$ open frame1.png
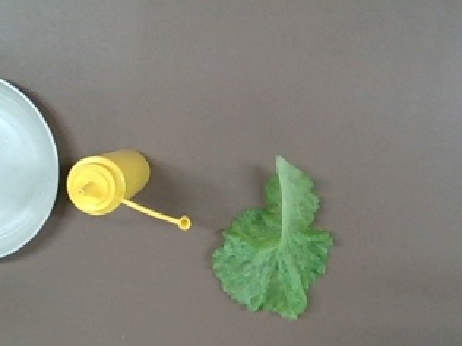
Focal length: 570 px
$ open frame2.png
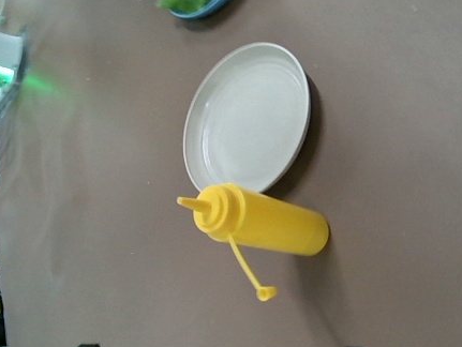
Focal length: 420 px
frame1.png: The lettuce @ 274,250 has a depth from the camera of 58 centimeters.
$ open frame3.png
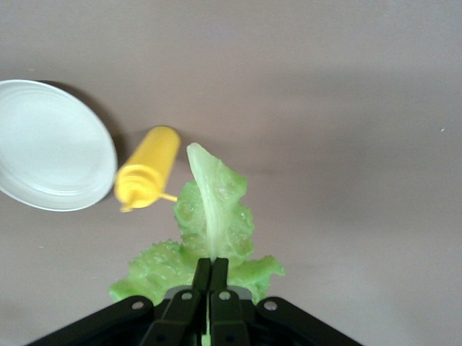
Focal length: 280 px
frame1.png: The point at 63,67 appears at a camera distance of 58 centimeters.
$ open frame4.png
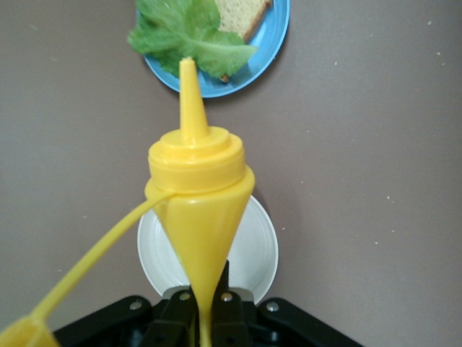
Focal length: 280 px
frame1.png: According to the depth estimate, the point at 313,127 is 58 centimeters from the camera.
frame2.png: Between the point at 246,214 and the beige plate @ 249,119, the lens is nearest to the point at 246,214.
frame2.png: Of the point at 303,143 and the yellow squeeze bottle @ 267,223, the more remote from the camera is the point at 303,143.
